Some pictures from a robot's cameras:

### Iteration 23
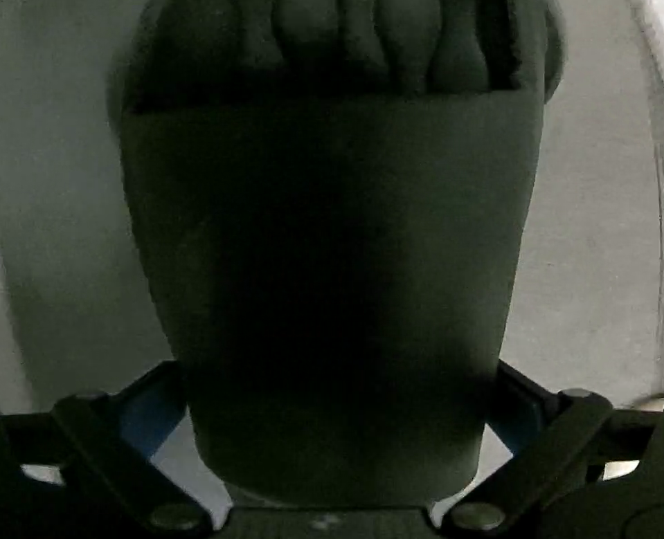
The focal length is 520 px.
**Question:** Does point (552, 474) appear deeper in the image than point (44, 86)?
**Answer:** No

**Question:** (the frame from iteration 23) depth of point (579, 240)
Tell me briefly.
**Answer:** The depth is 38.3 cm.

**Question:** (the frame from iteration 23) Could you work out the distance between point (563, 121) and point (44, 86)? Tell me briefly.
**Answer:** That's roughly 37.9 cm.


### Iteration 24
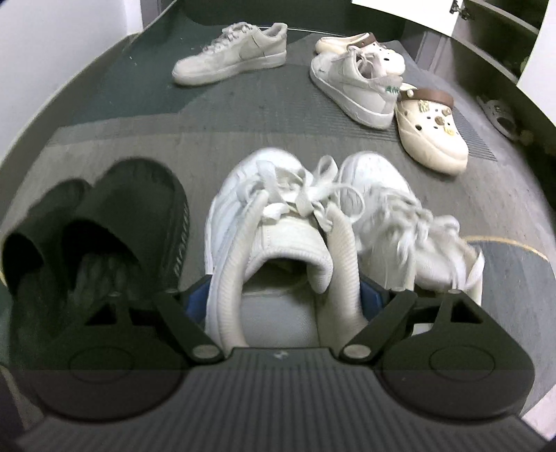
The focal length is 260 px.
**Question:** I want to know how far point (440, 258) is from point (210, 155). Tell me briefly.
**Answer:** Straight line: 31.5 cm.

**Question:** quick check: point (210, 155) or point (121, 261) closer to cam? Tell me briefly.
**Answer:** Point (121, 261).

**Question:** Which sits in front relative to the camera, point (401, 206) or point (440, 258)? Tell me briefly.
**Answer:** Going with point (440, 258).


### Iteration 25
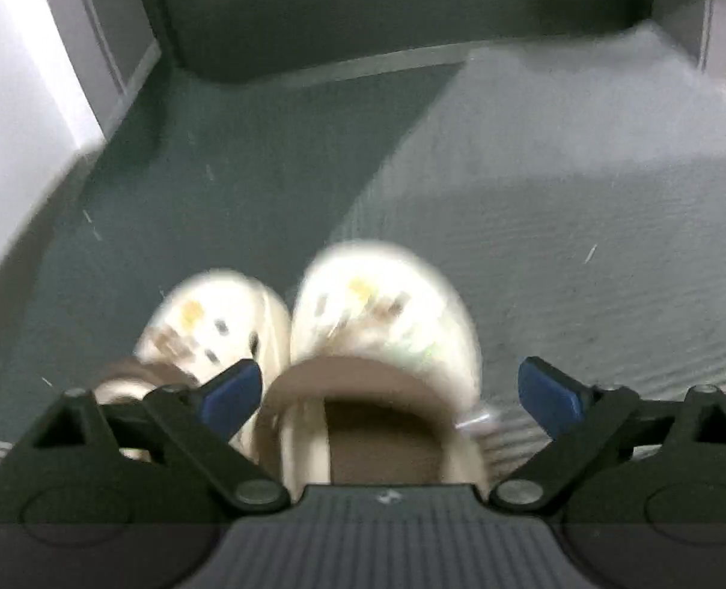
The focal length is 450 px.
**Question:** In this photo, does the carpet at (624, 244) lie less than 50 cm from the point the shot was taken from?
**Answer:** Yes

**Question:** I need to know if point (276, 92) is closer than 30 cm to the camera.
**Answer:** No

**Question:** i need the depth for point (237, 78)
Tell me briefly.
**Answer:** That's 71.7 cm.

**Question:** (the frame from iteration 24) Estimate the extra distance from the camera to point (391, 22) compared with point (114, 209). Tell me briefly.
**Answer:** It's 54.9 cm deeper.

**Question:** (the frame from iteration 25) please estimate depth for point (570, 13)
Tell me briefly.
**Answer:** About 60.7 cm.


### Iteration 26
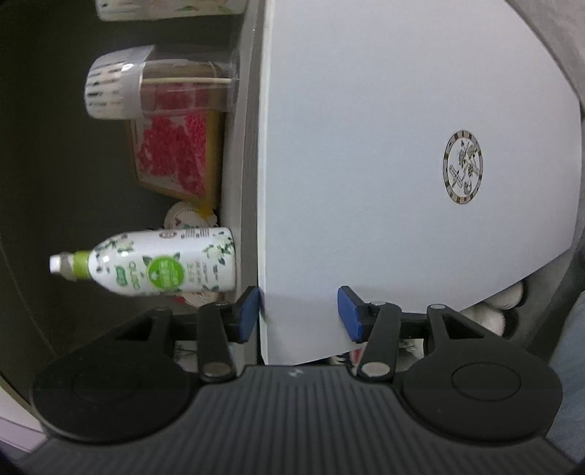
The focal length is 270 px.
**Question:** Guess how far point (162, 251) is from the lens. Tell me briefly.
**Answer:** Close to 21.7 cm.

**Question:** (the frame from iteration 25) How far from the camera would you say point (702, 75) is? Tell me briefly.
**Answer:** Maybe 51.7 cm.

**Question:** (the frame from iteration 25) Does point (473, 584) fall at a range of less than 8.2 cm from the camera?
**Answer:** Yes

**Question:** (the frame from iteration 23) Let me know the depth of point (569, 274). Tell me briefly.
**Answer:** The depth is 38.6 cm.

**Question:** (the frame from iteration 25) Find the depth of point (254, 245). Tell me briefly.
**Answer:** The depth is 46.1 cm.

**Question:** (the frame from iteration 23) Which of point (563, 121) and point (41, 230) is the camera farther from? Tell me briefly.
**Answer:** Probably point (563, 121).

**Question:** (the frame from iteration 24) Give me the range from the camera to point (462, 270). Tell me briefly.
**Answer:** Maybe 14.9 cm.

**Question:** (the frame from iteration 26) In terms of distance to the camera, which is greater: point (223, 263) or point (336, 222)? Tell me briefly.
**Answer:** Point (223, 263) is the farther one.

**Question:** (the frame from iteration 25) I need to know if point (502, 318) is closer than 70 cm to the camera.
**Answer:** Yes

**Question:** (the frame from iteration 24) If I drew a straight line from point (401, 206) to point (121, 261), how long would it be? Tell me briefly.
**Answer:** It's about 26.0 cm.

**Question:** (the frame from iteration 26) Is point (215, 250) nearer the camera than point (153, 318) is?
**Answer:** No

